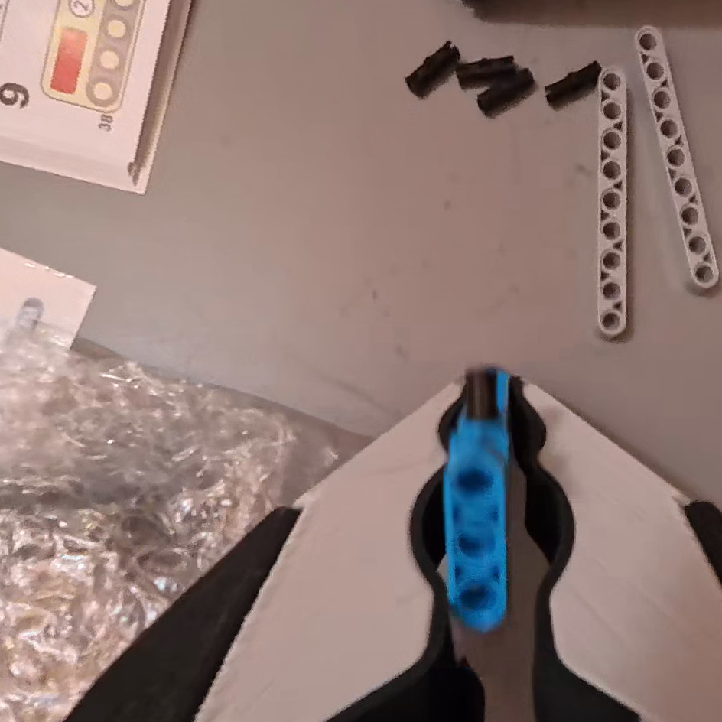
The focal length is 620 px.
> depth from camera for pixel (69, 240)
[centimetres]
about 18.7 cm
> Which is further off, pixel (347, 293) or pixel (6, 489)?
pixel (347, 293)
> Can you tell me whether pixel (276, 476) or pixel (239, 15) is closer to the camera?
pixel (276, 476)
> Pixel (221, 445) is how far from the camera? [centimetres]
about 13.9 cm
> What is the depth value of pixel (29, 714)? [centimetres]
about 12.0 cm
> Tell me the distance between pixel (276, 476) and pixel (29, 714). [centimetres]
about 5.9 cm
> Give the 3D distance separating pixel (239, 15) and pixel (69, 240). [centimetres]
about 7.5 cm
